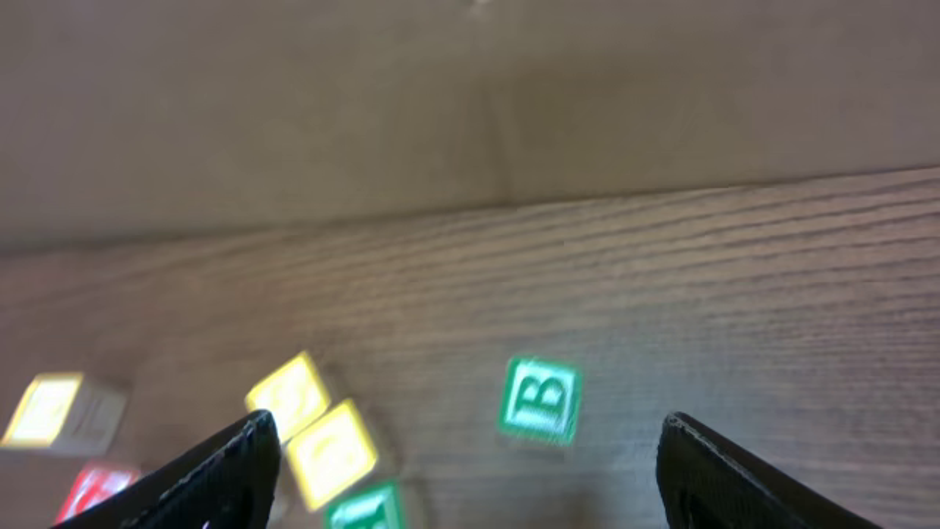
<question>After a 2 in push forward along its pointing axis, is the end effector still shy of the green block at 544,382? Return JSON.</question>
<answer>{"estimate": true}</answer>
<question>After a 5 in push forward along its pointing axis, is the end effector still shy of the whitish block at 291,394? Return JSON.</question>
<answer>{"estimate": false}</answer>
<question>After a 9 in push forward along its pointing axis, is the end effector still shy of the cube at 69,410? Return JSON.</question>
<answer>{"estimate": false}</answer>
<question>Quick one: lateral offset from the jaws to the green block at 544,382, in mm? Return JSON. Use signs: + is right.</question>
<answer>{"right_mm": 30}</answer>
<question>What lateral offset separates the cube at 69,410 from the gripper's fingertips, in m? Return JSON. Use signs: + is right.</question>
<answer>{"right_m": -0.190}</answer>
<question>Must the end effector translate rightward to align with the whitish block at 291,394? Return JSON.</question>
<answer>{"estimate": false}</answer>
